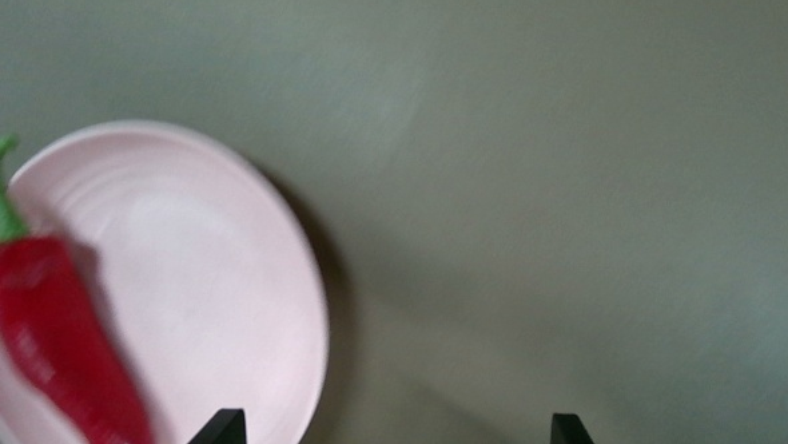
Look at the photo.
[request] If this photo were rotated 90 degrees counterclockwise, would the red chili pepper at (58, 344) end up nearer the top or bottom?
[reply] Bottom
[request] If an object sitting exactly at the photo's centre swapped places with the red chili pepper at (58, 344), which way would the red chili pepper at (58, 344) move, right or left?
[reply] Right
